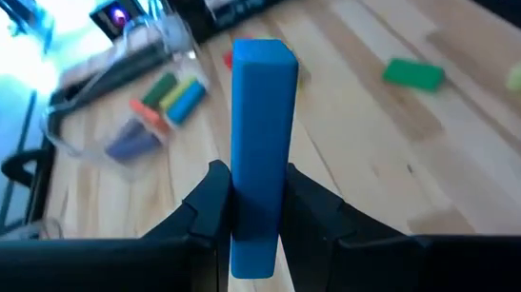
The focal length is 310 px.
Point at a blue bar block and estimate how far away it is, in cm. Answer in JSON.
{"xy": [265, 64], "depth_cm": 6.9}
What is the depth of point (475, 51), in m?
0.366
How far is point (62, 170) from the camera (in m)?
0.565
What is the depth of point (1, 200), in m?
2.032
